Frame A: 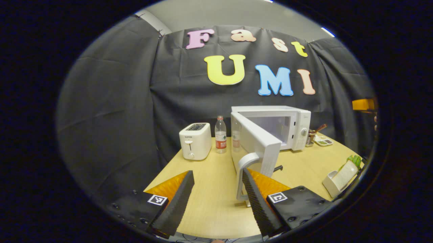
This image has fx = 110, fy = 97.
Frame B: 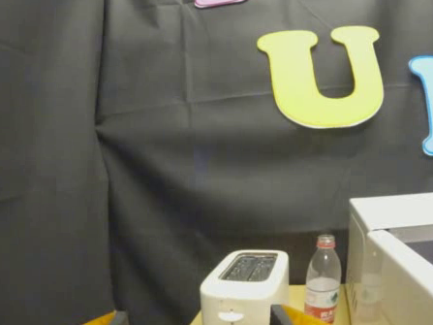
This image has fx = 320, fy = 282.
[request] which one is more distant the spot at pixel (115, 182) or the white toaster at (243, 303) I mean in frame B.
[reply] The spot at pixel (115, 182)
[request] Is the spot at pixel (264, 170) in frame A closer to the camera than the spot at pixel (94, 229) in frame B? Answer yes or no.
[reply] Yes
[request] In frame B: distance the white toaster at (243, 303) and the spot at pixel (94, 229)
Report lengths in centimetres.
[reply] 50.9 centimetres
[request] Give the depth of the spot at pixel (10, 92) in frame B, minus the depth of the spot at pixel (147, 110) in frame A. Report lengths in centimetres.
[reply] -15.5 centimetres
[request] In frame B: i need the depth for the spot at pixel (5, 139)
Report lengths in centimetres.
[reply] 56.3 centimetres
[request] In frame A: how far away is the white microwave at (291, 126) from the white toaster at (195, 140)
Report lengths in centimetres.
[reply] 51.5 centimetres
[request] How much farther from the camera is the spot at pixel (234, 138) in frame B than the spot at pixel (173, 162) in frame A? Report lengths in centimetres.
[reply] 29.3 centimetres
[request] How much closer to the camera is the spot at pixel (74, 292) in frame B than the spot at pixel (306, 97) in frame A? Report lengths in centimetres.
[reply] 12.2 centimetres
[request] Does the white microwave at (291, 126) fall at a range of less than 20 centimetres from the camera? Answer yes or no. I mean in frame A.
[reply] No
